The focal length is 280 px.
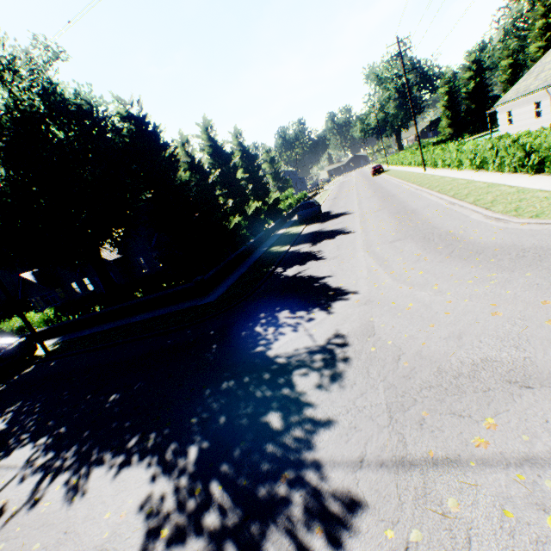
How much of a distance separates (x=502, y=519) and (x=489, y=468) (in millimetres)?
474

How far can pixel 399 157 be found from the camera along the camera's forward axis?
144 feet

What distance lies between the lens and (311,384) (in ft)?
16.8

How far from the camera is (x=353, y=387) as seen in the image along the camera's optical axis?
4.66m

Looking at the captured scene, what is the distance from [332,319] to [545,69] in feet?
115

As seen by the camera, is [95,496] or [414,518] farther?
[95,496]

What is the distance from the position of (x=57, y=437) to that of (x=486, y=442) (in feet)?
28.4

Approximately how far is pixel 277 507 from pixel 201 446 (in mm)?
1875

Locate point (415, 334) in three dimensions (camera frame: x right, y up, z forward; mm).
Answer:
(2710, -1142, 5336)

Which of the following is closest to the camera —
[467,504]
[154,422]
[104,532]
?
[467,504]

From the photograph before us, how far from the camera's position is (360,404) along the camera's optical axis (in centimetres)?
430

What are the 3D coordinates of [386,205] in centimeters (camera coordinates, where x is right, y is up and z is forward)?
(761, 479, 1881)

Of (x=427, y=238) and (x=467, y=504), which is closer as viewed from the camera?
(x=467, y=504)

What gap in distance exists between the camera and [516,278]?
5793 millimetres

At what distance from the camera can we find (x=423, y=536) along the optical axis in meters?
2.61

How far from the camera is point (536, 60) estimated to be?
46.3 meters

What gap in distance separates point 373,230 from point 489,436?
38.6ft

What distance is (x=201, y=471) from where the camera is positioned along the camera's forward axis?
4203 mm

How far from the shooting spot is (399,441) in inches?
139

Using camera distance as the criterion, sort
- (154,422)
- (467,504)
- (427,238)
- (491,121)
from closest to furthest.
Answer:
(467,504), (154,422), (427,238), (491,121)

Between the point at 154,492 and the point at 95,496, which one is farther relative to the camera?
the point at 95,496

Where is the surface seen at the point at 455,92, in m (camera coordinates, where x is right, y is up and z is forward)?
(32.62, 33.24, 50.06)

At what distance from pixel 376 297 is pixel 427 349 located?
8.31 feet
